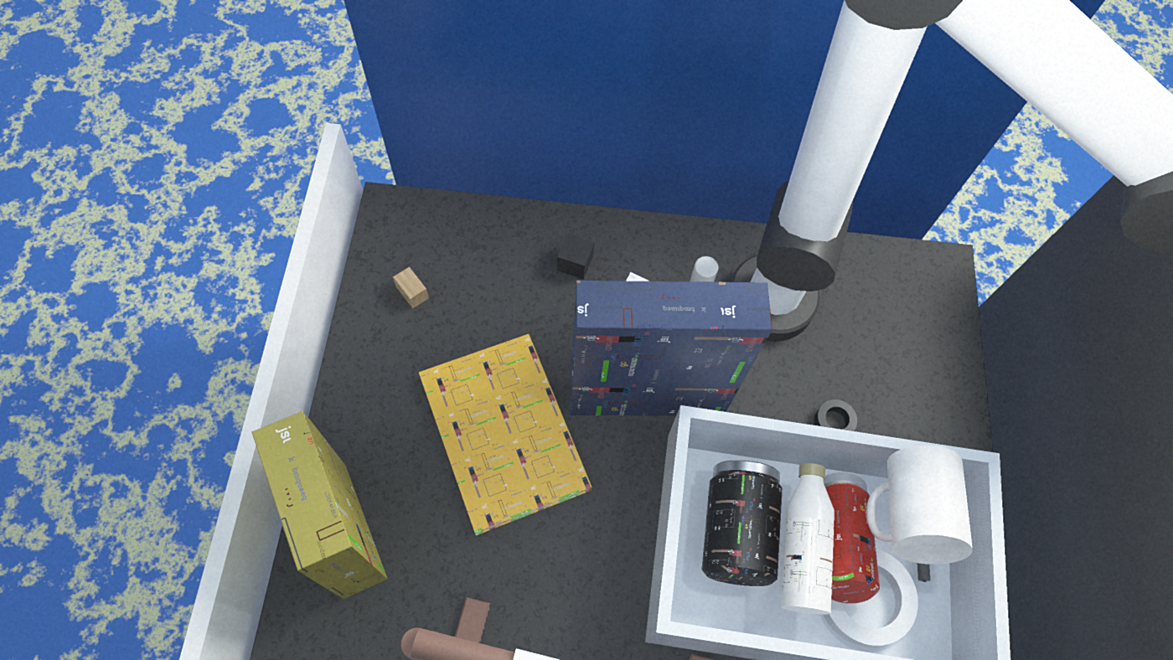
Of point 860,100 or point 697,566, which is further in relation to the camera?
point 697,566

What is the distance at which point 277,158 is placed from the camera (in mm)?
2250

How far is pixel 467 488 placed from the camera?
1.095 meters

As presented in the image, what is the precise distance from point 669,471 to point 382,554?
14.46 inches

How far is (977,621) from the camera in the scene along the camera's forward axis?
99.8cm

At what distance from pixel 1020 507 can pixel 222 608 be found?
3.548ft

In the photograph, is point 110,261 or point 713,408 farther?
point 110,261

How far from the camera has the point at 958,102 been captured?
3.953 feet

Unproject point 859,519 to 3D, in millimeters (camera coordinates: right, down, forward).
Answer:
(321, 223, 1029)

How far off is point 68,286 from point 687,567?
1731 mm

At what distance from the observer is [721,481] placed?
1.052 m

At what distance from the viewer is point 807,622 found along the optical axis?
3.473ft

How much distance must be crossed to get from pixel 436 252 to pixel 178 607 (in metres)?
1.067

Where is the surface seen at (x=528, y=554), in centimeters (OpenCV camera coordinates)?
(-7.2, 27.8, 108.2)

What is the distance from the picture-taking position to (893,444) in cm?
103.3

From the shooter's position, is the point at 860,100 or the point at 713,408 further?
the point at 713,408

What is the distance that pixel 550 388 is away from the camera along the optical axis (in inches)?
45.45

